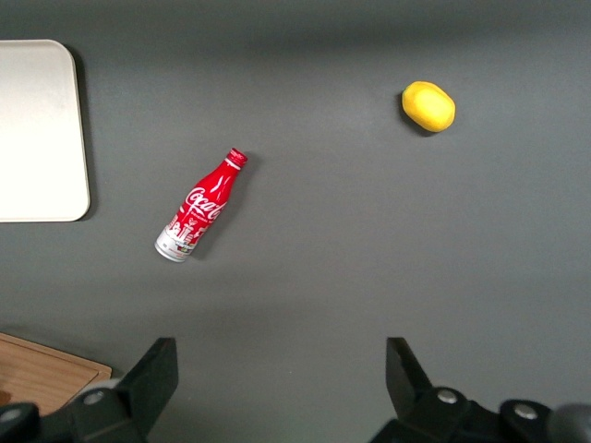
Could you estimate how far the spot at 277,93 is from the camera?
It's about 53.7 cm away.
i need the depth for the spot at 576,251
57.0 cm from the camera.
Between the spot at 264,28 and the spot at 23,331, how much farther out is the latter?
8.0 cm farther.
